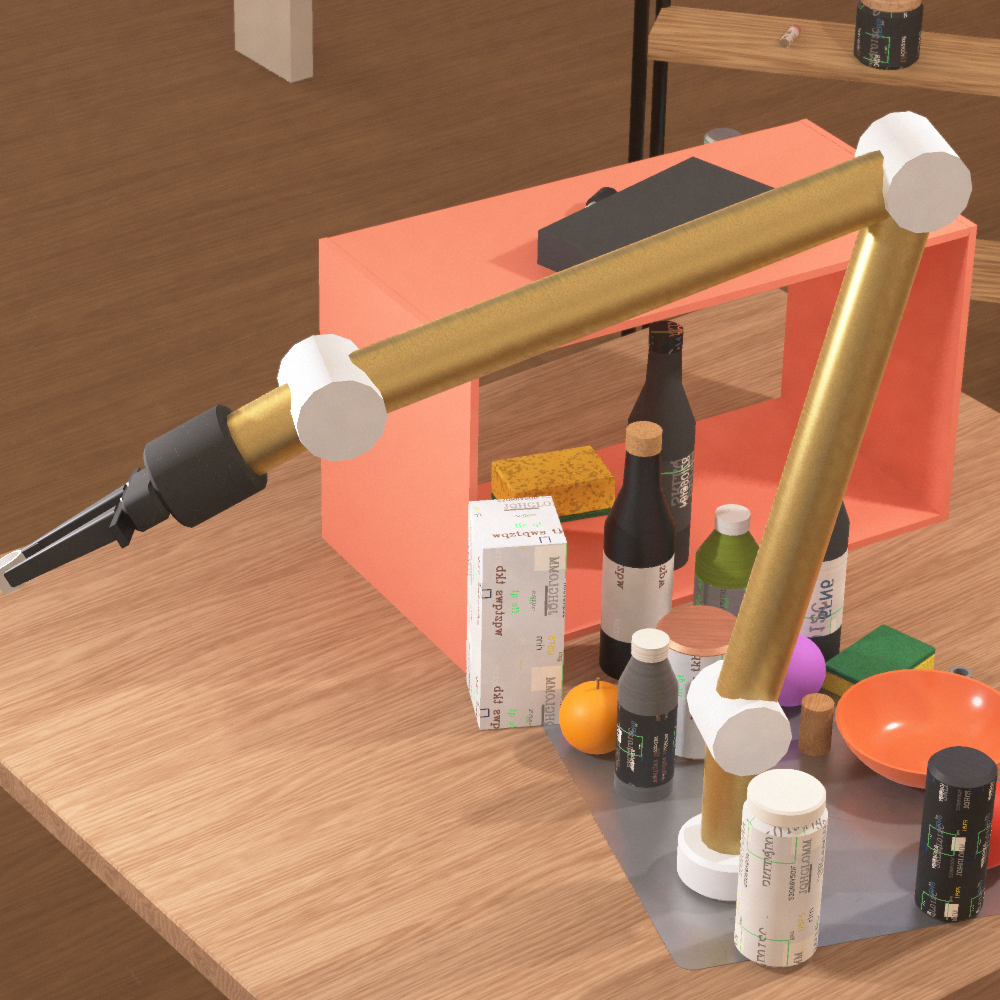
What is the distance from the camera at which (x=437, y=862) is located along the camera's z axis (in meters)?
2.698

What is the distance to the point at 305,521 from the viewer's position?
3141 mm

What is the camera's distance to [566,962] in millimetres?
2593

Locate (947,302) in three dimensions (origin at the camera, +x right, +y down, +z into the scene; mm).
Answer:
(400, -177, 3063)

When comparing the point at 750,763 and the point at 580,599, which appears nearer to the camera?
the point at 750,763

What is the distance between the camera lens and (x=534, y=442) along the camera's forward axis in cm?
327.4

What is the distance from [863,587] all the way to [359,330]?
513 mm

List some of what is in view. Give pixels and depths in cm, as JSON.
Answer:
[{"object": "jar", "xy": [781, 868], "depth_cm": 253.5}, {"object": "bowl", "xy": [917, 720], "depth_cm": 286.3}]

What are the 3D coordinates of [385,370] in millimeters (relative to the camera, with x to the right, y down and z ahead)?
(-78, -88, 2332)

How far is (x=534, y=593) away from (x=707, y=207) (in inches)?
15.60

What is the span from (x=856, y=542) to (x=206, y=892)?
2.500ft

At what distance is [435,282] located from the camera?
9.505 ft

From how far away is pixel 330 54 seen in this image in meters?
5.900

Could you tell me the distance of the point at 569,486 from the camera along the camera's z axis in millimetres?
3114

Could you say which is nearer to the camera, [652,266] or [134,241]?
[652,266]

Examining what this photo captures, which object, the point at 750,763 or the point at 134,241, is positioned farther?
the point at 134,241

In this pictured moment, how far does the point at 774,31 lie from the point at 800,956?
84.98 inches

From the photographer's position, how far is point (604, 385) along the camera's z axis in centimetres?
337.3
